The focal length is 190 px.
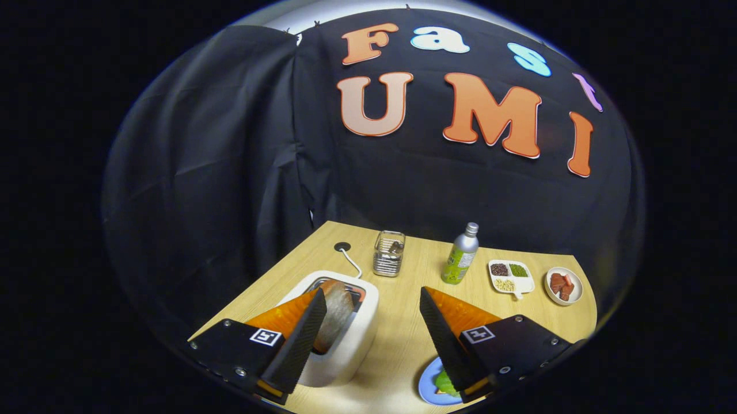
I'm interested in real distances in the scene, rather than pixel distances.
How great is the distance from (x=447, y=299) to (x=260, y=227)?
840mm

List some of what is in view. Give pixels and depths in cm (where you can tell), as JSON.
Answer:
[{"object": "blue plate", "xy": [429, 390]}, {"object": "white toaster", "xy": [348, 351], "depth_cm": 15.0}, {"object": "clear holder", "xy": [389, 254]}, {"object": "wooden table", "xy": [403, 338], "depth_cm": 29.6}, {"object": "white cable", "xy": [353, 263]}, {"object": "silver cap", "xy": [472, 227], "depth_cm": 38.3}]

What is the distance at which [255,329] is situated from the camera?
64mm

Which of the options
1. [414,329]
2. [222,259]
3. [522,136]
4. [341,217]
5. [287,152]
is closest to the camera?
[414,329]

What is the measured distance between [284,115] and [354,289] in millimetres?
862

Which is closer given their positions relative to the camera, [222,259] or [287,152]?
[222,259]

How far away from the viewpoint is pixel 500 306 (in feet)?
1.139

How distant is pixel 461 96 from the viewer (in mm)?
462

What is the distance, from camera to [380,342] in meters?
0.288

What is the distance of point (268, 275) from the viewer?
445 mm

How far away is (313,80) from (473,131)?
770 mm

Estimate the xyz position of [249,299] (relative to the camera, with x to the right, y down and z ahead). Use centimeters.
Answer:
(-30.6, 24.1, 34.5)

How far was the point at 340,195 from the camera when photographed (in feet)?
3.053

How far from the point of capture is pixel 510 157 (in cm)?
49.5

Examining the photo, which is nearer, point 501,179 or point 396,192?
point 501,179

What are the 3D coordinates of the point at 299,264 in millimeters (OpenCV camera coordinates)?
(-214, 168, 504)

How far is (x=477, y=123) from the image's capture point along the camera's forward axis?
49.1cm

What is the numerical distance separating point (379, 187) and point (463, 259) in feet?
1.649
